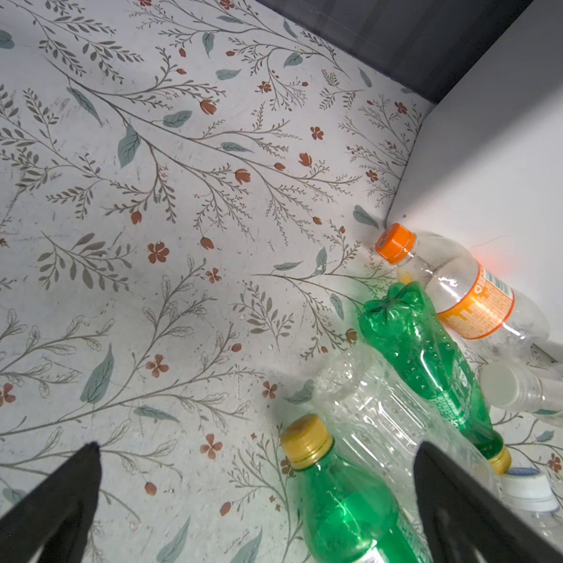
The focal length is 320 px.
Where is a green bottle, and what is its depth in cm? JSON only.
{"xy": [357, 528], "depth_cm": 17.5}
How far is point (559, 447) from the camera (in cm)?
31.0
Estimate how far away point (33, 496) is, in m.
0.071
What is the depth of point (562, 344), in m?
0.322
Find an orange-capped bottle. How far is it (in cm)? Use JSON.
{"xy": [495, 317], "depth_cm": 26.3}
